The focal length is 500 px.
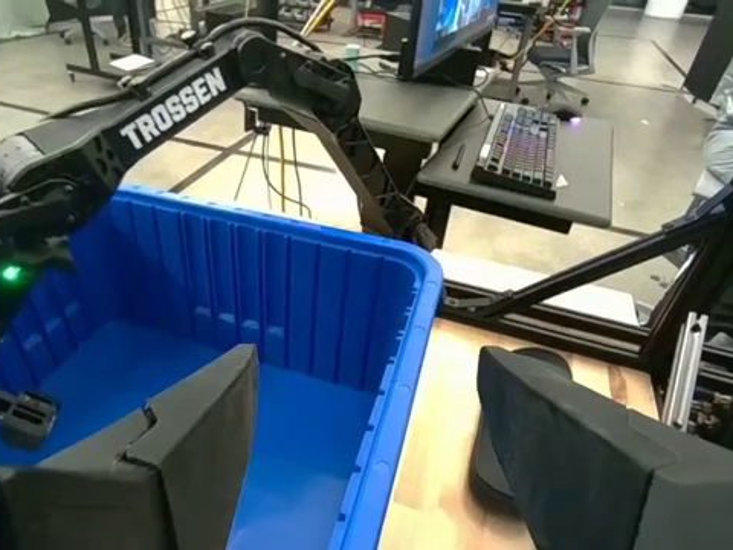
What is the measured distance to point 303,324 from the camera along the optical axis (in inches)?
22.04

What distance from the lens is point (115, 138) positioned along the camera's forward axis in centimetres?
34.6

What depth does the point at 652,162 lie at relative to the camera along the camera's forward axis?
3490 mm

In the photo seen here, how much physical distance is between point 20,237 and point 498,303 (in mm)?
568

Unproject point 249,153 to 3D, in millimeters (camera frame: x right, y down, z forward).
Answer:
(-753, -778, 3127)

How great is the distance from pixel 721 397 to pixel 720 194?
284 mm

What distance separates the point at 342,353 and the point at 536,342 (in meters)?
0.292

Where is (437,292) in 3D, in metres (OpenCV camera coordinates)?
(0.061, 0.015, 0.437)

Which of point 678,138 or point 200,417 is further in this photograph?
point 678,138

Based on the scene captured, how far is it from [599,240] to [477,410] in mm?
2315

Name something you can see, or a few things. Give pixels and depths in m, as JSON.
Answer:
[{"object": "backlit keyboard", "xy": [527, 145], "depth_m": 1.074}, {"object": "monitor", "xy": [445, 31], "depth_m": 0.943}, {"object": "black desk", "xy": [585, 171], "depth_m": 1.037}]

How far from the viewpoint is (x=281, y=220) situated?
1.674ft

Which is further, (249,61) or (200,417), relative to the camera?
(249,61)

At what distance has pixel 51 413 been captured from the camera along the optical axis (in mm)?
364

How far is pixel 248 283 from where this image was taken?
21.63 inches

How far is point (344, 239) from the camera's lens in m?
0.491

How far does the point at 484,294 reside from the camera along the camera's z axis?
745mm

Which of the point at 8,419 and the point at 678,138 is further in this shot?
the point at 678,138
